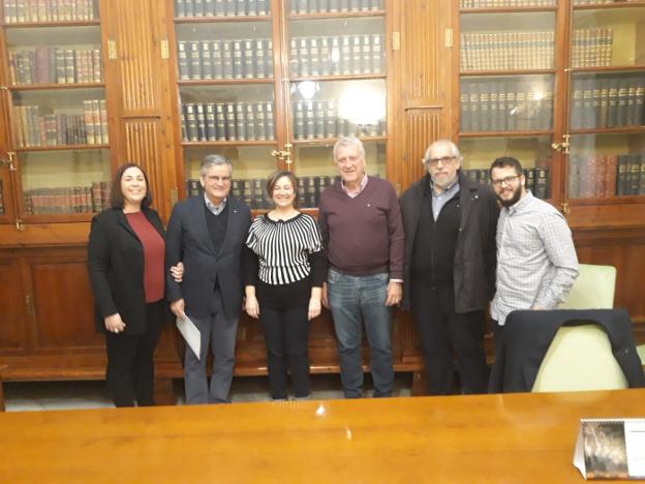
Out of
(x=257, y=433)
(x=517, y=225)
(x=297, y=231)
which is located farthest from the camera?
(x=297, y=231)

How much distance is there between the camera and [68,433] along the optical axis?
119 cm

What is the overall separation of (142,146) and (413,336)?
6.52 ft

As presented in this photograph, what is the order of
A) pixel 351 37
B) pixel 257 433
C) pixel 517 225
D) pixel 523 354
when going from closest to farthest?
pixel 257 433
pixel 523 354
pixel 517 225
pixel 351 37

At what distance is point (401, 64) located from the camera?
116 inches

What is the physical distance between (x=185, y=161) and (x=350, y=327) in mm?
1446

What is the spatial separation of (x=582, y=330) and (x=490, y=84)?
2043 mm

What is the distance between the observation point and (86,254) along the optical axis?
10.0 feet

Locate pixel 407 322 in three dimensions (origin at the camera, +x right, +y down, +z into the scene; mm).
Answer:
(516, 485, 3057)

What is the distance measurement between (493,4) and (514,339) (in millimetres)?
2299

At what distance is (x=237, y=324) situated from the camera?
110 inches

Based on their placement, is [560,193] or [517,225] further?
[560,193]

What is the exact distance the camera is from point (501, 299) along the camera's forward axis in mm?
2309

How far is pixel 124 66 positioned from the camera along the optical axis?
2.94 m

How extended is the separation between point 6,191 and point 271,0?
6.50 feet

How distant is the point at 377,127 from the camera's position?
312 cm

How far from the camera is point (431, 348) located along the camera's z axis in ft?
8.97

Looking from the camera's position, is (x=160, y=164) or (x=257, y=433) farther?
(x=160, y=164)

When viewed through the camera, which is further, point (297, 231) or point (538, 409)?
point (297, 231)

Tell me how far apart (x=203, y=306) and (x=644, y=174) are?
9.09 ft

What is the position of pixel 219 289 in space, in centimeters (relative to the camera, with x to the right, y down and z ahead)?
(-54, 25, 265)

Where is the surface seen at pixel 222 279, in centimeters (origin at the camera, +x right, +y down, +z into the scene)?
(-52, 20, 262)

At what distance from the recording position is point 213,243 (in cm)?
260
